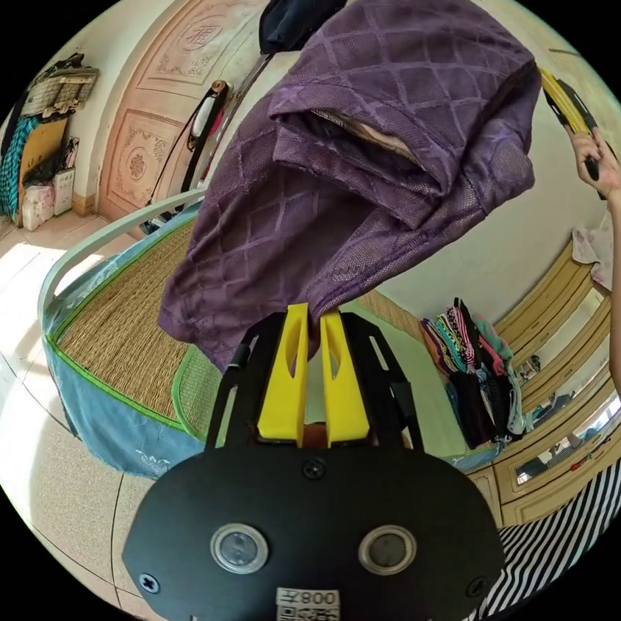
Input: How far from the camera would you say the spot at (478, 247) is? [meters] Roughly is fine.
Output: Roughly 1.11 m
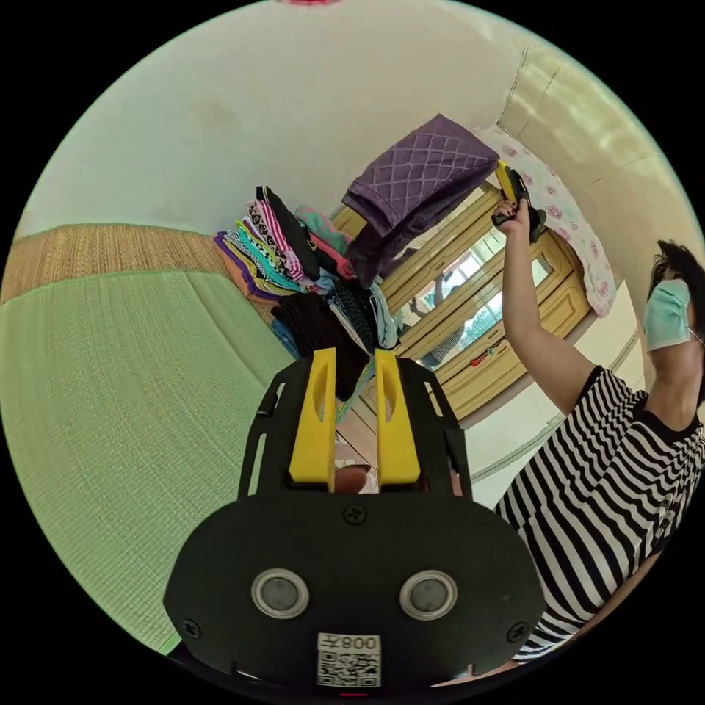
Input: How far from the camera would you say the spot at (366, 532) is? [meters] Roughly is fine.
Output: Roughly 0.04 m
